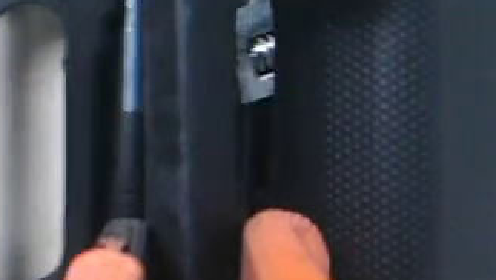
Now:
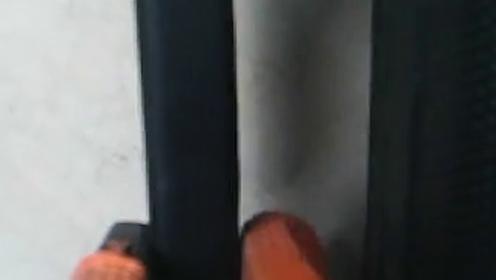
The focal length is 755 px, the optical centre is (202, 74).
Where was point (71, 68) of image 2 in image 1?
[50, 119]
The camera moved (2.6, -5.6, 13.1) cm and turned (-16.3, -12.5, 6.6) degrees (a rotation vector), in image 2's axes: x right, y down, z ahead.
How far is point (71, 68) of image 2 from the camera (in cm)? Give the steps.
Match in image 1: (50, 119)
Lens distortion: small
Corrected for the turn = (50, 119) rotated by (16.3, 12.5, -6.6) degrees = (210, -90)
Disparity in y = -90 - 68 = -158 px
Pixels from centre = -90 - 74 = -164 px
Depth = (focal length * move down - pixels from centre * move ahead) / disparity = (755 * (-5.6) - (-164) * 13.1) / (-158) = (-4228 - (-2148.4)) / (-158) = -2079.6 / (-158) = 13.2 cm
